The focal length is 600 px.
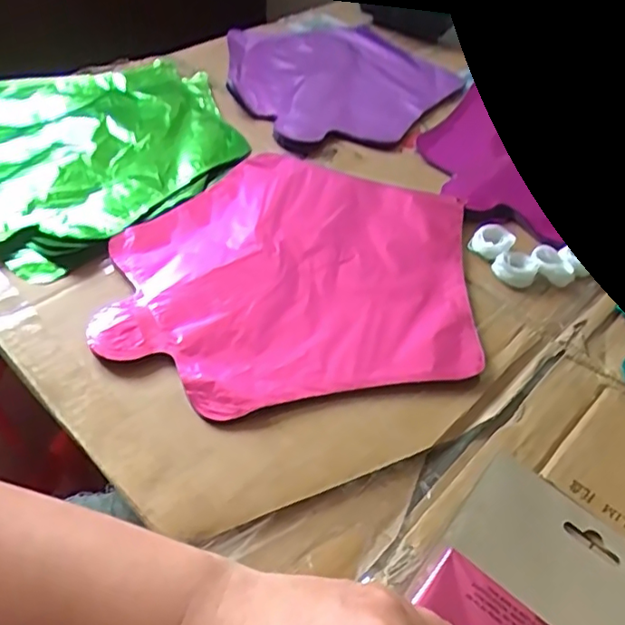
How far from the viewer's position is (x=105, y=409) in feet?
1.045

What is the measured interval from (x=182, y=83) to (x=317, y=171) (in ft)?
0.661

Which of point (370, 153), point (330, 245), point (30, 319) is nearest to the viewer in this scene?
point (30, 319)

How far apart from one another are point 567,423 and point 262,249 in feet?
0.718

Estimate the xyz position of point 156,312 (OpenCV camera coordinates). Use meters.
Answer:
(-0.095, 0.000, 0.363)

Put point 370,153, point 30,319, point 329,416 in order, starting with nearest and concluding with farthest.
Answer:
point 329,416
point 30,319
point 370,153

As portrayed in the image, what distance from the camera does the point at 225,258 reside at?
40.1 cm

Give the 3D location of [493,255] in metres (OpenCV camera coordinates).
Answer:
(0.128, -0.040, 0.423)

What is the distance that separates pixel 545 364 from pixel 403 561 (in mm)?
156

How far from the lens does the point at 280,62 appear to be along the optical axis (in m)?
0.654

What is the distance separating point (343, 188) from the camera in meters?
0.469

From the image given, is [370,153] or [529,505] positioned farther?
[370,153]

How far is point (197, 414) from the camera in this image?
12.46 inches

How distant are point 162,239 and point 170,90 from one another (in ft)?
0.828

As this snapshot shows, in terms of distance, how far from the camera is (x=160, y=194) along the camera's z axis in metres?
0.451

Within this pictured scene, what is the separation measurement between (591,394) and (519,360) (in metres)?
0.044

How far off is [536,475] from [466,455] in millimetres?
36

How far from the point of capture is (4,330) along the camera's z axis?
366 millimetres

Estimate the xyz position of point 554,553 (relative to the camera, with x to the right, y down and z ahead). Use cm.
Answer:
(11.4, 11.4, 28.1)

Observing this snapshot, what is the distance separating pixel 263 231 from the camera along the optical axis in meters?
0.422

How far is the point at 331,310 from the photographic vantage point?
37.6cm

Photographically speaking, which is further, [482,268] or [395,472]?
[482,268]

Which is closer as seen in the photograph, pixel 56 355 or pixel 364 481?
pixel 364 481
